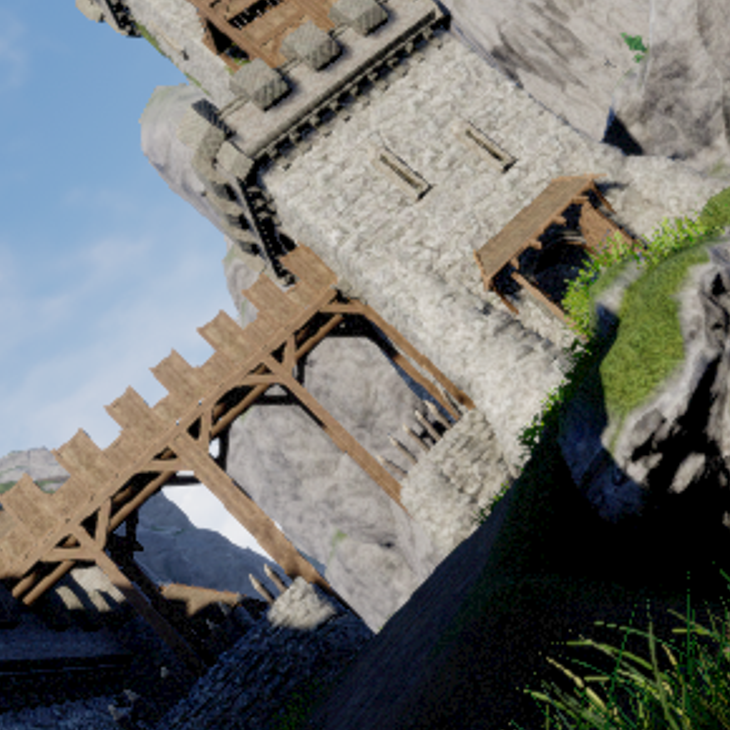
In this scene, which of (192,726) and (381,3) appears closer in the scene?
(192,726)

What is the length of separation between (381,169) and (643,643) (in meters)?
22.0

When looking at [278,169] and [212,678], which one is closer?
[212,678]

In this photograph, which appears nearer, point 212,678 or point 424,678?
point 424,678

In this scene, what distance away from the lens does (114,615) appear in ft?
122

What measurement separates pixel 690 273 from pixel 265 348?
65.1 feet

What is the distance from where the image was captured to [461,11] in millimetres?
59779

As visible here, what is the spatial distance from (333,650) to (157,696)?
444 inches

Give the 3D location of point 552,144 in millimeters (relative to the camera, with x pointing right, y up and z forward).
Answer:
(7133, 8413, 29074)

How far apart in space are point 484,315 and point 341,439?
6900 millimetres

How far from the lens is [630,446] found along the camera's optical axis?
11.9 m

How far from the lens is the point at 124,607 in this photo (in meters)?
39.5

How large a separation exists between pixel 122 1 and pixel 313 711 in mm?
33067

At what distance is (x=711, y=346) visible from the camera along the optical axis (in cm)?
1183

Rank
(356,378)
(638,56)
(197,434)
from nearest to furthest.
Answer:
(197,434)
(638,56)
(356,378)

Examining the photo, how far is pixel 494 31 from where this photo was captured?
5780 centimetres

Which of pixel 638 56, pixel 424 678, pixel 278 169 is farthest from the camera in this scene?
pixel 638 56

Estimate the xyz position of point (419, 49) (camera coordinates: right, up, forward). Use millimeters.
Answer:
(2151, 12711, 30825)

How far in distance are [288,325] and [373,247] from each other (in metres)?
4.83

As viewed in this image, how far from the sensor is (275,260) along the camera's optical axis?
121ft

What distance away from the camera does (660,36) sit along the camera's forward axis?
110 feet

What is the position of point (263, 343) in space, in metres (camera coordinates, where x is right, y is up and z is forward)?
(-3.54, 1.02, 30.97)

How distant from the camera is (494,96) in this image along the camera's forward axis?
98.1ft
